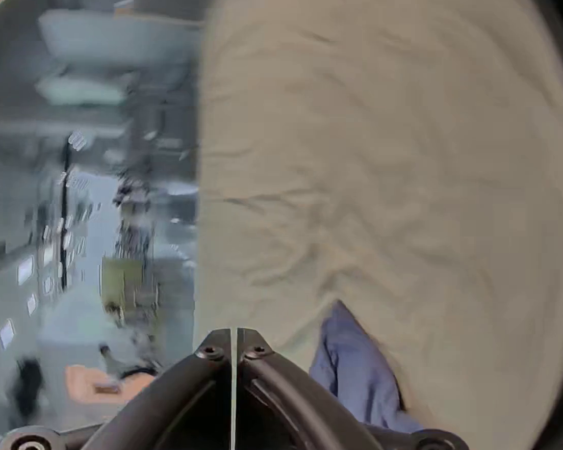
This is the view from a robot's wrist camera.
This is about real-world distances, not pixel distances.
Q1. Determine the distance from the spot at x=363, y=115 to the spot at x=468, y=197.
A1. Roughly 182mm in a straight line.

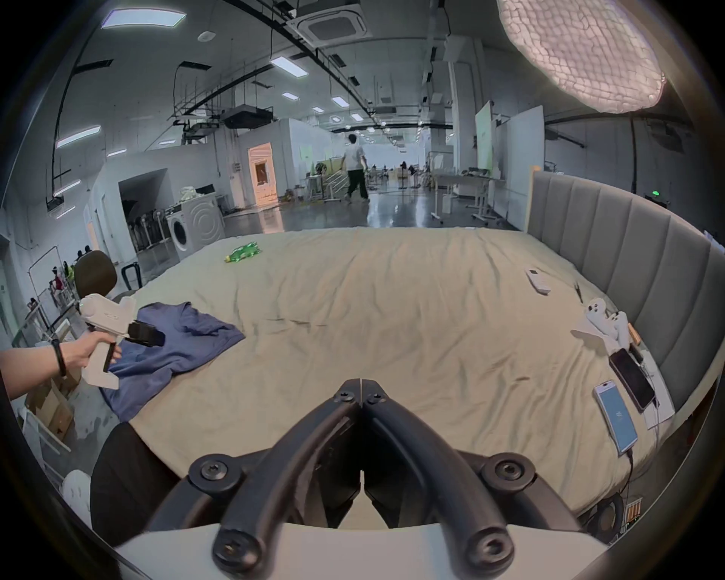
Q2. Determine the distance from the spot at x=230, y=259 to the spot at x=361, y=364.
A2. Roughly 812mm in a straight line.

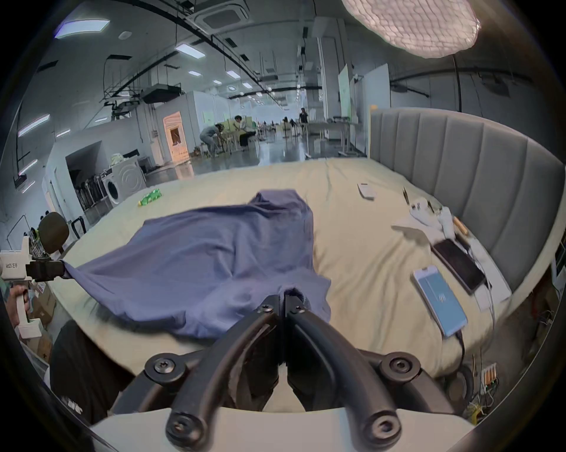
Q3. Determine the distance from the spot at x=359, y=271 to the spot at x=181, y=131.
A3. Roughly 8171mm in a straight line.

